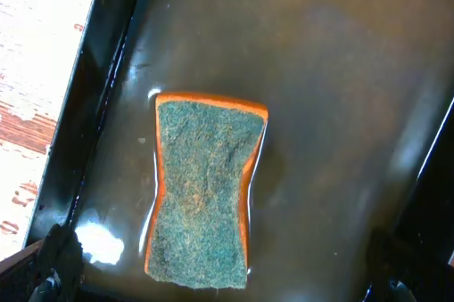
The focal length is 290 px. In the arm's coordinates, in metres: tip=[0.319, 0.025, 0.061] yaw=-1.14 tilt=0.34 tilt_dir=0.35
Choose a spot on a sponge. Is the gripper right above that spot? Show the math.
Sponge: at (203, 191)
Where the gripper would land: (219, 206)
Error right in the image ≈ -0.007 m
Error up in the image ≈ 0.007 m
Image right, in the arm's axes = (cos(yaw), sin(yaw)) = (cos(-1.14), sin(-1.14)) = (0.418, -0.909)
Image up, in the arm's axes = (-sin(yaw), cos(yaw)) = (0.909, 0.418)
Move = error right · image right + error up · image up = -0.007 · (0.418, -0.909) + 0.007 · (0.909, 0.418) = (0.003, 0.009) m
New position = tip + move = (0.319, 0.025) + (0.003, 0.009) = (0.322, 0.034) m
Length of the move = √(0.003² + 0.009²) = 0.009 m
Lined up (within 0.02 m)? 0.009 < 0.02, so yes
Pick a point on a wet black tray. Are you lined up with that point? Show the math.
Wet black tray: at (340, 115)
Where the gripper would land: (219, 206)
Error right in the image ≈ 0.068 m
Error up in the image ≈ 0.042 m
Image right, in the arm's axes = (cos(yaw), sin(yaw)) = (cos(-1.14), sin(-1.14)) = (0.418, -0.909)
Image up, in the arm's axes = (-sin(yaw), cos(yaw)) = (0.909, 0.418)
Move = error right · image right + error up · image up = 0.068 · (0.418, -0.909) + 0.042 · (0.909, 0.418) = (0.067, -0.044) m
New position = tip + move = (0.319, 0.025) + (0.067, -0.044) = (0.386, -0.019) m
Length of the move = √(0.067² + (-0.044)²) = 0.080 m
Lined up (within 0.02 m)? 0.080 ≥ 0.02, so no
